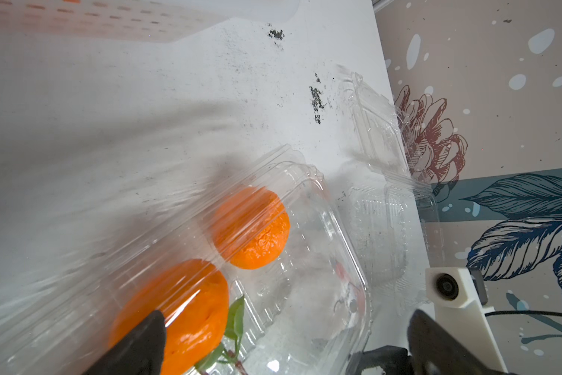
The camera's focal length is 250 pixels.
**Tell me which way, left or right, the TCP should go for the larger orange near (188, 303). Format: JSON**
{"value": "left"}

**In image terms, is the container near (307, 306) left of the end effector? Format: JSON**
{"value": false}

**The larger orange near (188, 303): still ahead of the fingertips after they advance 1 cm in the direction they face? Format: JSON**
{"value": true}

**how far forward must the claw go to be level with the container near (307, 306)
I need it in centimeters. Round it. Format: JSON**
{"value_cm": 12}

